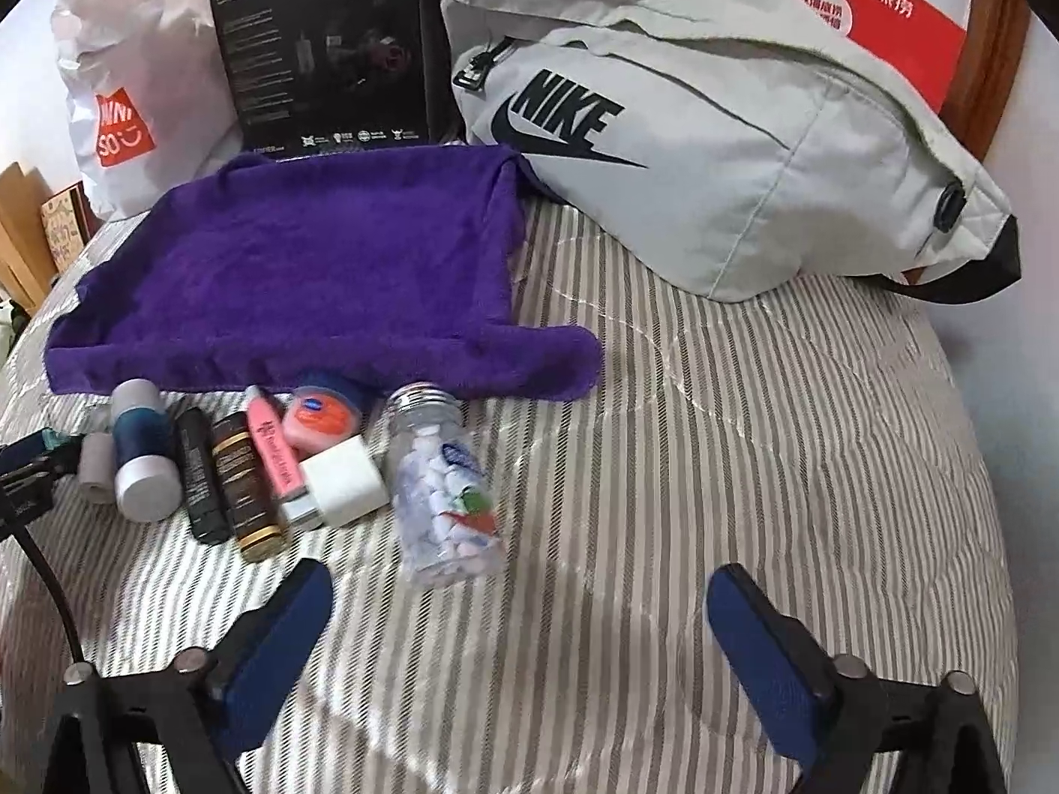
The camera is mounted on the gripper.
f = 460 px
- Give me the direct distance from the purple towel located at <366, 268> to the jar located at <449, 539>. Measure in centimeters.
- Roughly 19.2 centimeters.
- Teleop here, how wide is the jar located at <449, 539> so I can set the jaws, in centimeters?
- Roughly 3.7 centimeters.
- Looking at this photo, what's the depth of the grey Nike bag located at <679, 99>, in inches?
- Roughly 7.4 inches.
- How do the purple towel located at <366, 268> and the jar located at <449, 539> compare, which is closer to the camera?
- The jar.
